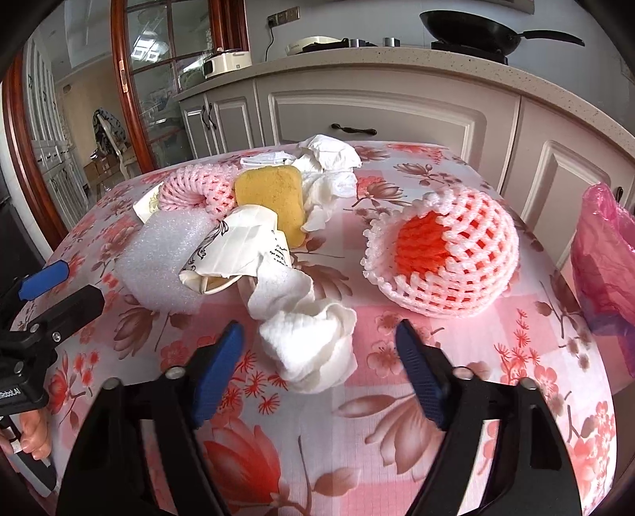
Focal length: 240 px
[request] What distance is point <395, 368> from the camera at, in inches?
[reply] It's 5.1 in away.
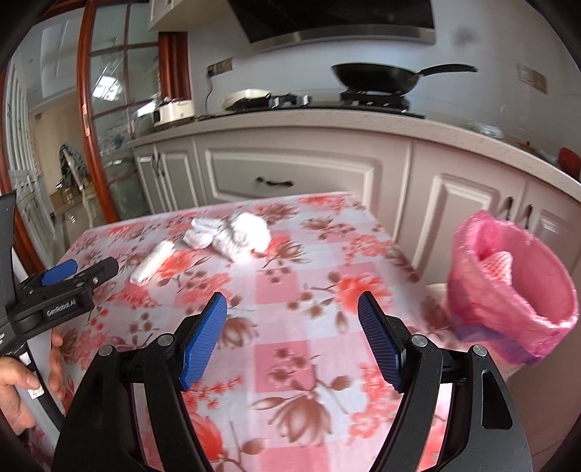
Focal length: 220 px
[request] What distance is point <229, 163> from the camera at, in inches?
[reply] It's 28.4 in away.
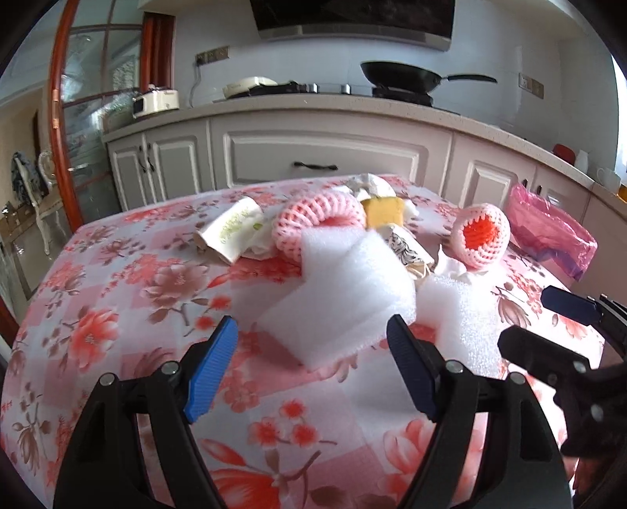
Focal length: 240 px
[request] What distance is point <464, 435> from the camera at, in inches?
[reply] It's 1.6 in away.
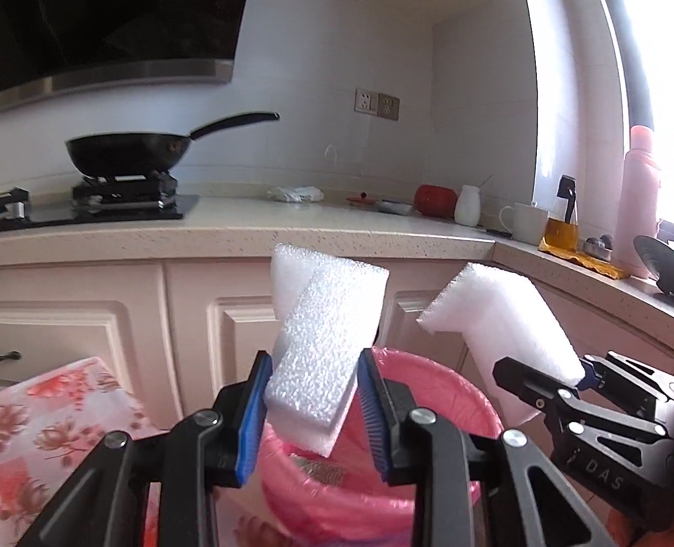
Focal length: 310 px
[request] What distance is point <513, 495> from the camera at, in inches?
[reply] It's 1.8 in away.
